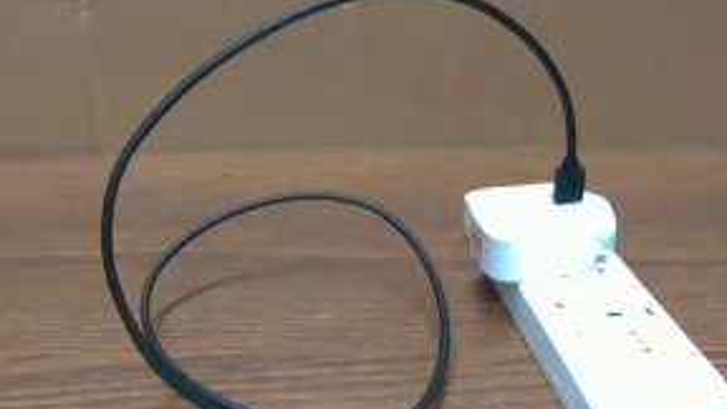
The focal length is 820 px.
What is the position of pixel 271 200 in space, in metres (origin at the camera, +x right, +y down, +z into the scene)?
(-0.062, -0.003, 0.544)

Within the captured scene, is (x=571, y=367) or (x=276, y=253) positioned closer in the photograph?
(x=571, y=367)

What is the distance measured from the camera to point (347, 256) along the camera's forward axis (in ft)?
1.606

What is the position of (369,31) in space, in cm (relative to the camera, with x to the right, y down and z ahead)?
(0.3, -12.5, 59.2)

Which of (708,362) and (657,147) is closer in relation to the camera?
(708,362)

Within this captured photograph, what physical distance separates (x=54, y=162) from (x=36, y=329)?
22.1cm

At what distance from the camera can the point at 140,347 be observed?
0.391 m

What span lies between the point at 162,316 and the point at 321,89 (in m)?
0.243

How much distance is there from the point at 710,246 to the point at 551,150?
15.3cm

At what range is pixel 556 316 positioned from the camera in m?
0.396

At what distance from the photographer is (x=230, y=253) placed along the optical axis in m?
0.491

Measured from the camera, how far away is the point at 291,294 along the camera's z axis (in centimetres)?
45.3

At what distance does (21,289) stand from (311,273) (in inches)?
6.58

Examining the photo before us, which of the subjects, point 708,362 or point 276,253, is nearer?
point 708,362

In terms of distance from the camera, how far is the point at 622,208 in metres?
0.543

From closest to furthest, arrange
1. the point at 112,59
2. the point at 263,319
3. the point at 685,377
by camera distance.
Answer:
the point at 685,377 → the point at 263,319 → the point at 112,59

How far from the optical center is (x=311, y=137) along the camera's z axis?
630 millimetres

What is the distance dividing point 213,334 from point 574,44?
1.126 ft

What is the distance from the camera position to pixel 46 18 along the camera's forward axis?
1.892ft

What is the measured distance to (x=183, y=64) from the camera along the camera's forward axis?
0.598 m

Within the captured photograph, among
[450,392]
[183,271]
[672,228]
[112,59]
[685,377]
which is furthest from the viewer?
[112,59]

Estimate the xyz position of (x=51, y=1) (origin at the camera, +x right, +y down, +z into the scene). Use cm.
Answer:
(-22.7, -14.8, 57.1)

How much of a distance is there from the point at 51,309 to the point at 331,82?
0.271 meters
